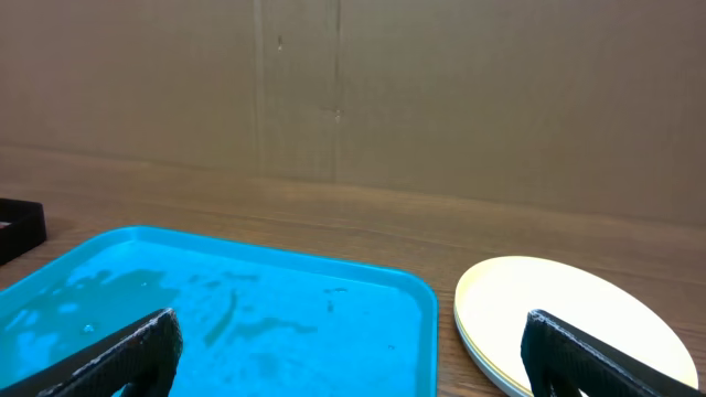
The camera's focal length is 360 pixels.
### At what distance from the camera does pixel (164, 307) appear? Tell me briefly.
Roughly 351 millimetres from the viewpoint.

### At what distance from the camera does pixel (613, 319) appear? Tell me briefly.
Roughly 342 millimetres from the viewpoint.

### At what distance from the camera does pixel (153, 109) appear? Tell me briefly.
Roughly 690 millimetres from the viewpoint.

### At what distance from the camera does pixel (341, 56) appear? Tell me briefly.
Roughly 579 millimetres from the viewpoint.

